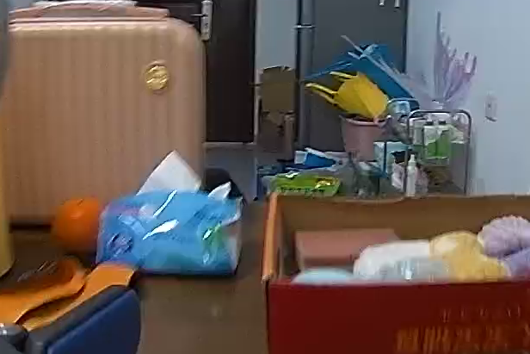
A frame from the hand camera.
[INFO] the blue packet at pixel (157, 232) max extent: 13.4 cm
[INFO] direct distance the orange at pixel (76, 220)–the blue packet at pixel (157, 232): 10.1 cm
